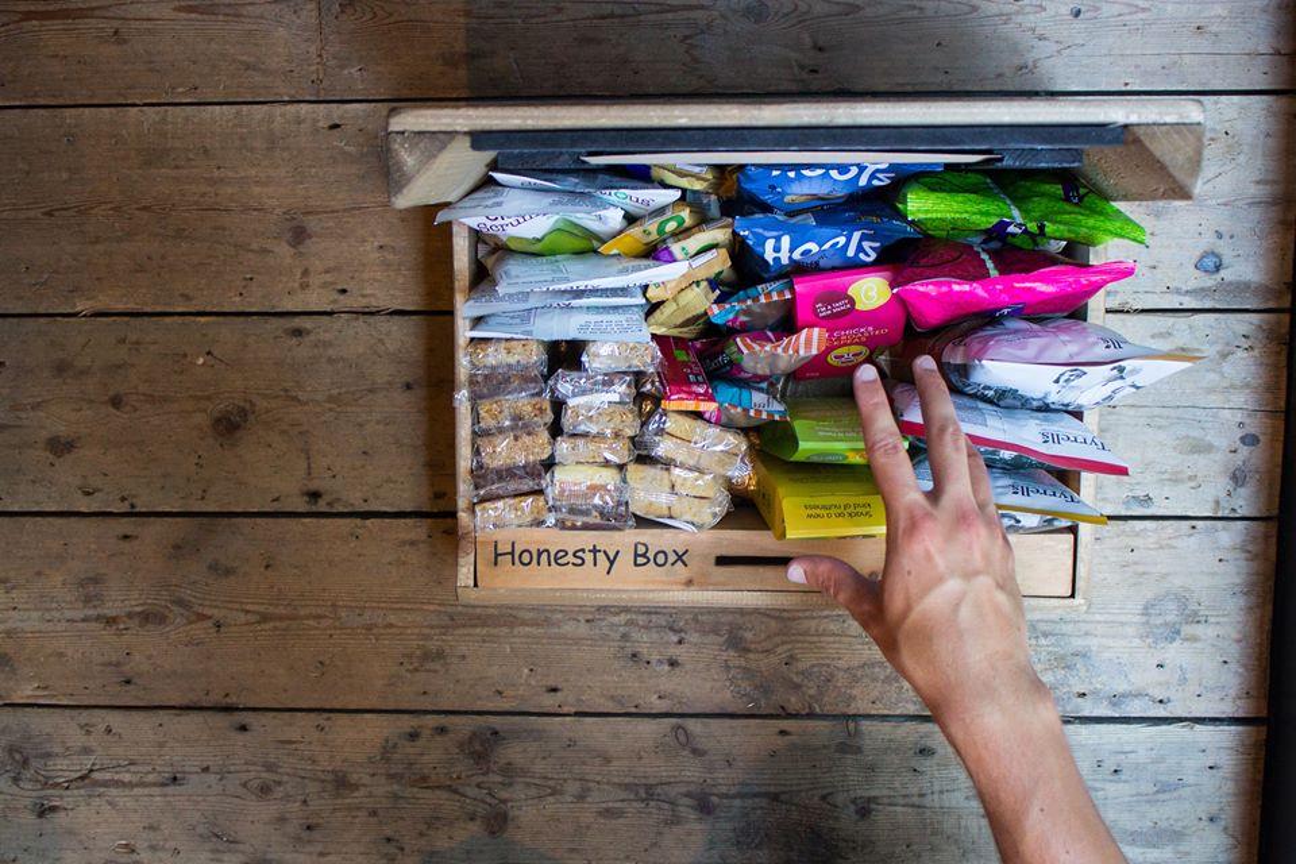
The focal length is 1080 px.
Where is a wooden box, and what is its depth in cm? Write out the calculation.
Location: (745, 537)
Endpoints: (462, 470), (1198, 153)
Span in the image = √((1198 − 462)² + (470 − 153)²) = 801 px
Physical span ≈ 55.6 cm
Depth = focal length × physical span / span in the image = 1080 × 55.6 / 801 = 75.0 cm
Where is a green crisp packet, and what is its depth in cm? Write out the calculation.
Location: (1014, 209)
Endpoints: (898, 199), (1141, 226)
Span in the image = √((1141 − 898)² + (226 − 199)²) = 244 px
Physical span ≈ 16.0 cm
Depth = focal length × physical span / span in the image = 1080 × 16.0 / 244 = 70.8 cm
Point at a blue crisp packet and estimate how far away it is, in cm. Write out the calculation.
Location: (820, 181)
Endpoints: (739, 189), (941, 168)
Span in the image = √((941 − 739)² + (189 − 168)²) = 203 px
Physical span ≈ 13.4 cm
Depth = focal length × physical span / span in the image = 1080 × 13.4 / 203 = 71.3 cm
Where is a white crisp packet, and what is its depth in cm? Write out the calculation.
Location: (1052, 365)
Endpoints: (941, 362), (1198, 359)
Span in the image = √((1198 − 941)² + (362 − 359)²) = 257 px
Physical span ≈ 16.7 cm
Depth = focal length × physical span / span in the image = 1080 × 16.7 / 257 = 70.2 cm
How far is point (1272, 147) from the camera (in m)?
0.85
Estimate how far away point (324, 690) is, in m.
0.91
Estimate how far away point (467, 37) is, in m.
0.84
